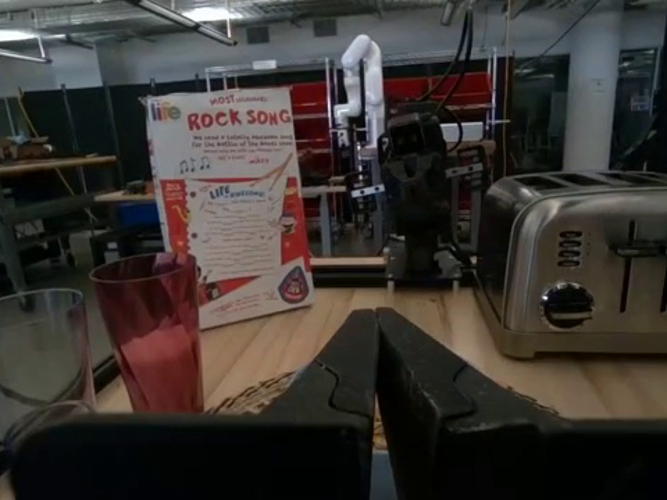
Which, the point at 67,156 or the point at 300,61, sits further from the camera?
the point at 300,61

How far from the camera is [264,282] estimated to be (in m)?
0.668

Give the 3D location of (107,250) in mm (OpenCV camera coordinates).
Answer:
(-1549, 5, 3098)

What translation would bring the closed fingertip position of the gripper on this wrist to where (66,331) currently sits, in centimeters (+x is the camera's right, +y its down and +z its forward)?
(-21.5, 4.2, 23.3)

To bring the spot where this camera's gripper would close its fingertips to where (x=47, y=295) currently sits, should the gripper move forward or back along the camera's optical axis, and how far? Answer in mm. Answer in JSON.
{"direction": "forward", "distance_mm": 270}

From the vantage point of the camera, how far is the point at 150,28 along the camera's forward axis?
5.208m

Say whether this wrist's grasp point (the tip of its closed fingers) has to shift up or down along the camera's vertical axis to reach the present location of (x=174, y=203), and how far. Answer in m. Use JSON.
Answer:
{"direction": "up", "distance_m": 0.082}

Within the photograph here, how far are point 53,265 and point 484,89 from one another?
14.720ft

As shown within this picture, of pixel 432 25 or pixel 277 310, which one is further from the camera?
pixel 432 25

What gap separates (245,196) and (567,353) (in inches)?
18.02

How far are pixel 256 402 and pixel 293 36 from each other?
5.483 m

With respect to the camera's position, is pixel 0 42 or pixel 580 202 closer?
pixel 580 202

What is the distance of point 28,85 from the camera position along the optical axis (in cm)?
517.2

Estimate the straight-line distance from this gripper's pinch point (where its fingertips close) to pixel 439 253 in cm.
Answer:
68.3

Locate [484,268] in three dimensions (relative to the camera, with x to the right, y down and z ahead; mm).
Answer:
(216, 27, 640)

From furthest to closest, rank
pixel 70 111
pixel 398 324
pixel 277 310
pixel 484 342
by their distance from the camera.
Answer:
pixel 70 111, pixel 277 310, pixel 484 342, pixel 398 324

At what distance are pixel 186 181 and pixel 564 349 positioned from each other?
1.659 ft

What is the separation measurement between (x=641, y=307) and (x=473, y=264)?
12.59 inches

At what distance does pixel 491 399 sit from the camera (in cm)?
6.3

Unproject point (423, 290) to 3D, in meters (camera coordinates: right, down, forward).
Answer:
(0.149, 0.068, 0.745)

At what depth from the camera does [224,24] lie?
5.277 m

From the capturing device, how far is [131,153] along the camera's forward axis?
183.13 inches

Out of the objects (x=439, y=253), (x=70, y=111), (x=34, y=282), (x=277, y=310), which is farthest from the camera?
(x=70, y=111)

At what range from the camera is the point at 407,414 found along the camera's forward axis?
77 mm

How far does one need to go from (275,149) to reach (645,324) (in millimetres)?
503

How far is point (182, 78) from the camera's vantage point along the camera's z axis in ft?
17.408

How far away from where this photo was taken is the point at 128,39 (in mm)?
5264
